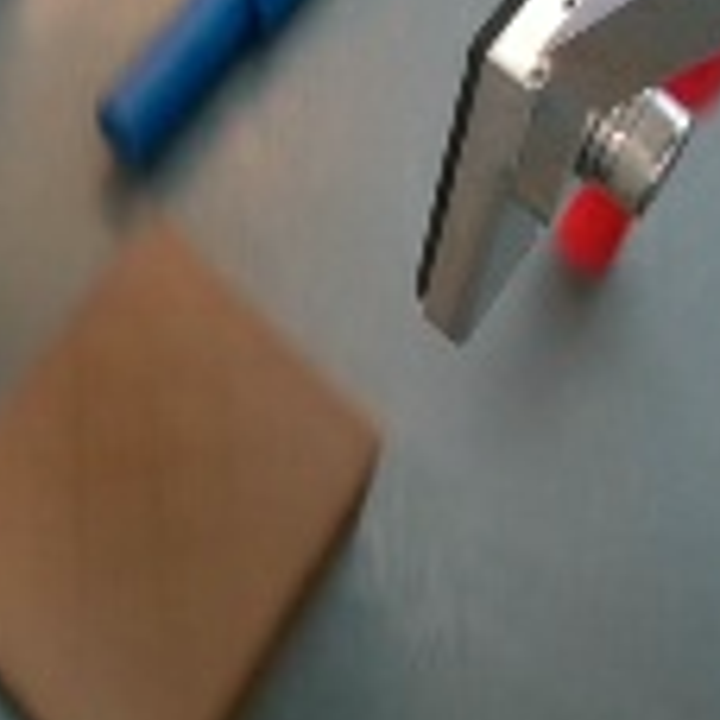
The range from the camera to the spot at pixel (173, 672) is 6.6 inches.
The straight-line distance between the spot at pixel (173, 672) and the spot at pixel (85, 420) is 1.6 inches.
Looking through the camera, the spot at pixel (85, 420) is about 7.2 inches away.
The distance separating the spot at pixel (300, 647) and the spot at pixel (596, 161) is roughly 4.4 inches.
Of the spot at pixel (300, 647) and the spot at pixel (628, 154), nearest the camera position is the spot at pixel (628, 154).
